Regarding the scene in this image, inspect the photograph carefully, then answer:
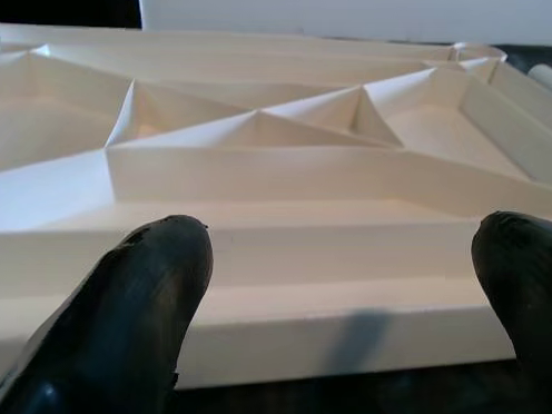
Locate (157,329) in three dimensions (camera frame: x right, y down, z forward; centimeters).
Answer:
(-1.9, 2.0, 7.2)

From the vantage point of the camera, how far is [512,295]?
0.083 m

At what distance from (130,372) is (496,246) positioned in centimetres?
7.2

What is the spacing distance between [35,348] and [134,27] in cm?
54.3

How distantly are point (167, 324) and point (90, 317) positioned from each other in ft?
0.055

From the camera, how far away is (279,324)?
13.3 centimetres

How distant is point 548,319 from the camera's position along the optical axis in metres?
0.071

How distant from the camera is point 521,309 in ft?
0.260

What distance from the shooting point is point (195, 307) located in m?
0.096

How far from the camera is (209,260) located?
0.332ft

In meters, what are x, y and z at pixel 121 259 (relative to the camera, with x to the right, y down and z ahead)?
(-0.025, 0.009, 0.074)

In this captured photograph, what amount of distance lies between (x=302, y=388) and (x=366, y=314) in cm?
3.9

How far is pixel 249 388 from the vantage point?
0.152 m

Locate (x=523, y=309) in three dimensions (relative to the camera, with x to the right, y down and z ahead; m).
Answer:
(0.046, 0.019, 0.079)

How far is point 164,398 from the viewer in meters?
0.077

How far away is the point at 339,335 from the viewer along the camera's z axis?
0.462 feet
